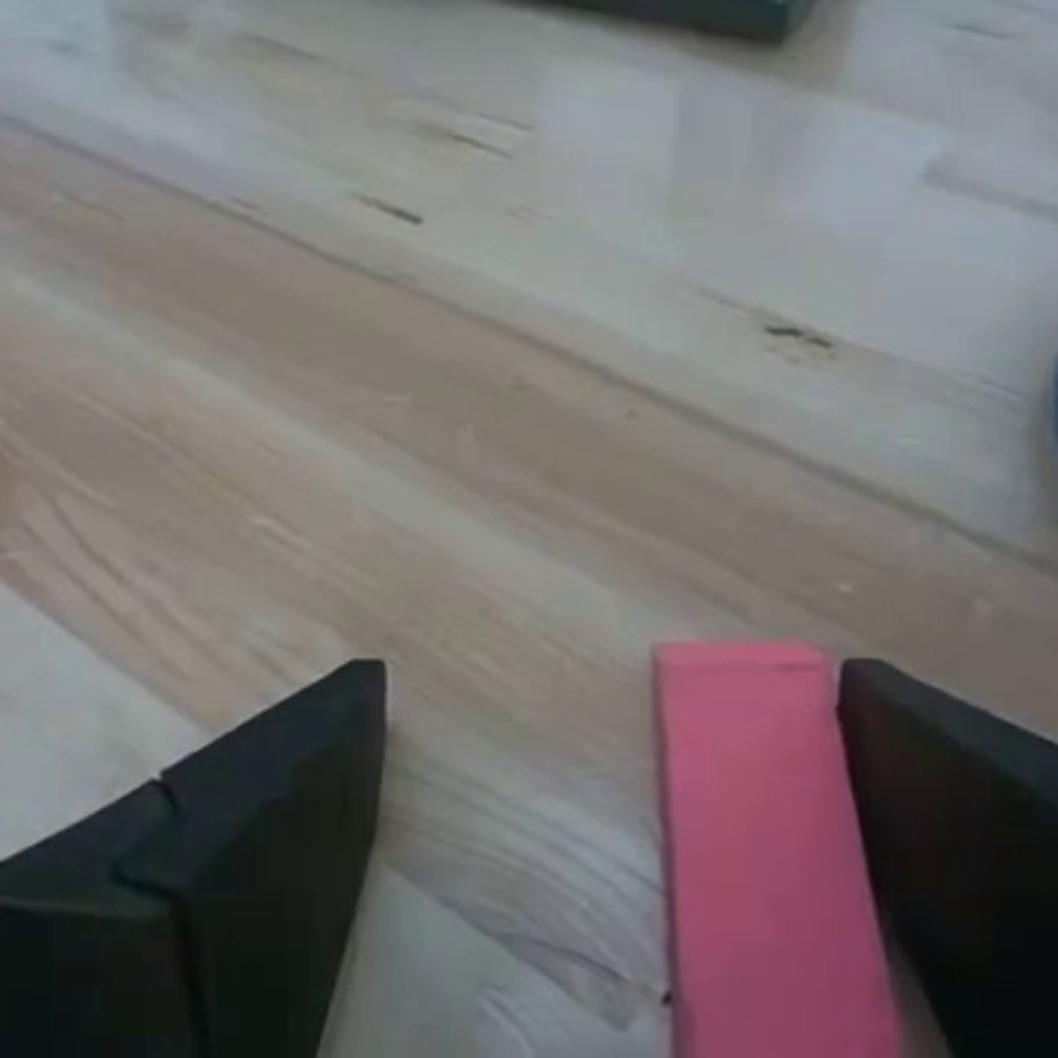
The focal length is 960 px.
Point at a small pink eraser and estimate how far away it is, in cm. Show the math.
Location: (774, 938)
Edges: (668, 856), (861, 846)
Apparent span = √((861 - 668)² + (856 - 846)²) = 193 px
Physical span ≈ 1.7 cm
Distance = focal length · physical span / apparent span = 960 · 1.7 / 193 = 8.5 cm
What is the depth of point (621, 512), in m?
0.10
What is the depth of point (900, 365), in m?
0.12
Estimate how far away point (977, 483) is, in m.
0.11
